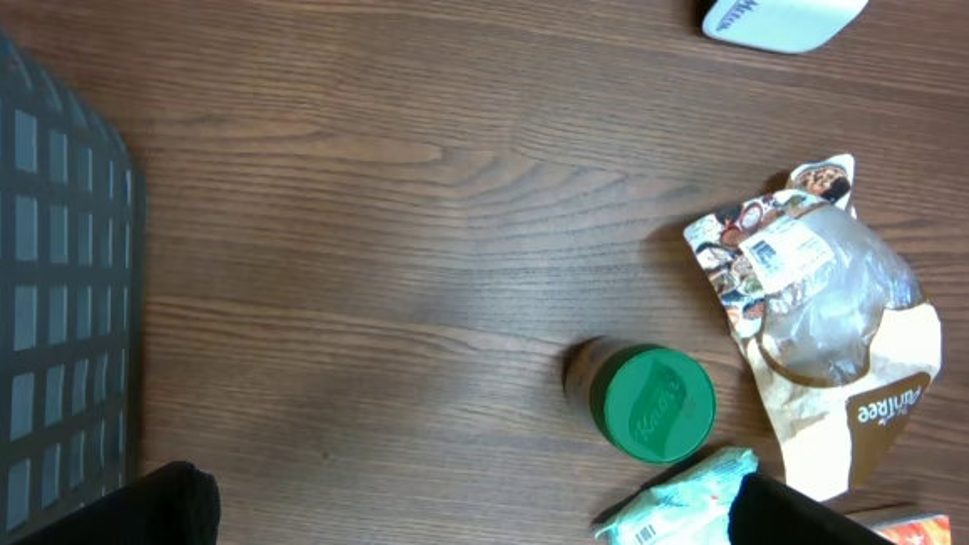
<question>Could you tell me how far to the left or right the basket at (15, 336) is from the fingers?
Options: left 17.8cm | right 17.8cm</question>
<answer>left 17.8cm</answer>
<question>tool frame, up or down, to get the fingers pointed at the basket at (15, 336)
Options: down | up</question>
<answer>down</answer>
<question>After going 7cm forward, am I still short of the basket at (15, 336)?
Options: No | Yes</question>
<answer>Yes</answer>
